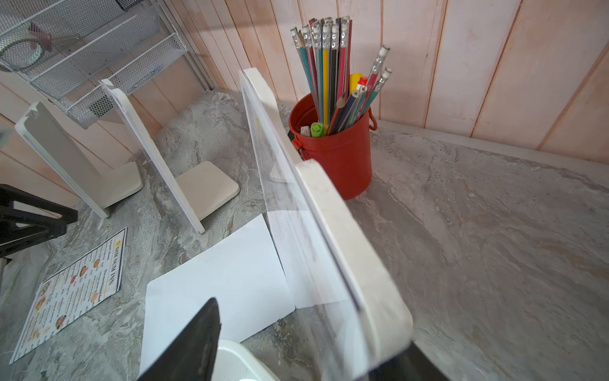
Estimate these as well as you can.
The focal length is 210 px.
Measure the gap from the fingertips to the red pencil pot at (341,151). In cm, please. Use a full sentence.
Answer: The distance from the fingertips to the red pencil pot at (341,151) is 18.1 centimeters.
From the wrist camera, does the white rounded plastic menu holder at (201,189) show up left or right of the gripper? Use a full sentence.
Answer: To center on the white rounded plastic menu holder at (201,189), the arm must translate left.
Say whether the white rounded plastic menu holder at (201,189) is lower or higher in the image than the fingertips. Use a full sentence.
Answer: The white rounded plastic menu holder at (201,189) is higher in the image.
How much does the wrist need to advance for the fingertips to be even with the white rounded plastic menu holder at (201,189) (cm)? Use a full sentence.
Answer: The along-axis distance from the fingertips to the white rounded plastic menu holder at (201,189) works out to 32.4 centimeters.
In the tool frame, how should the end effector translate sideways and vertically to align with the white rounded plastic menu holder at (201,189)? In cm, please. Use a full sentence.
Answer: The sideways and vertical offset from the gripper's axis to the white rounded plastic menu holder at (201,189) is 18.8 centimeters left and 11.0 centimeters down.
